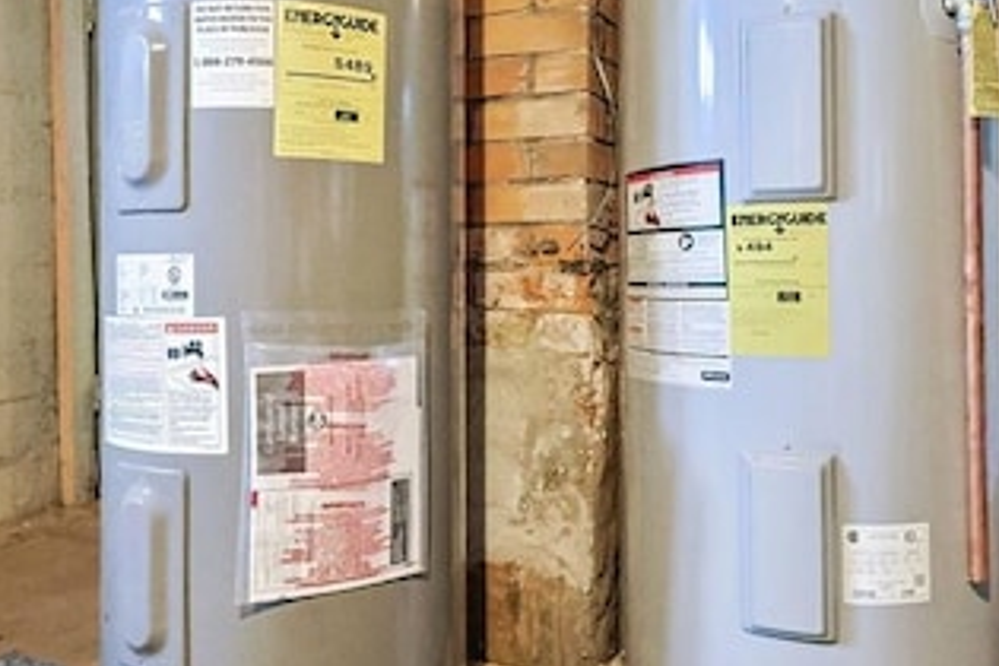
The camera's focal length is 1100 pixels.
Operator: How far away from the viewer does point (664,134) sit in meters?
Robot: 1.34m
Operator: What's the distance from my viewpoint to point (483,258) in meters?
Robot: 1.54m
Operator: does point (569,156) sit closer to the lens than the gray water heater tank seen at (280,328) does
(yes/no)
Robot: no
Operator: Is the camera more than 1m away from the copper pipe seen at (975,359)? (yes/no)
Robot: yes
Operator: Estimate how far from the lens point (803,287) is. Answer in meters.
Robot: 1.24m
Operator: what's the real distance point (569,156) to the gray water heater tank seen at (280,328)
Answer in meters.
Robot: 0.50m
